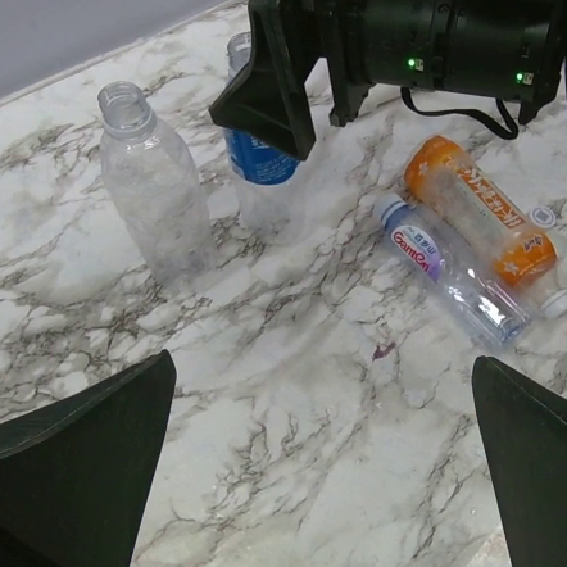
The correct sideways move for the gripper to avoid the blue-labelled bottle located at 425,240 is to the left.
To line up with the blue label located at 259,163, the gripper should sidestep left.
Left/right direction to push the blue-labelled bottle to the cap located at 562,303: right.
Vertical direction of the cap located at 562,303 from the blue label in the frame: down
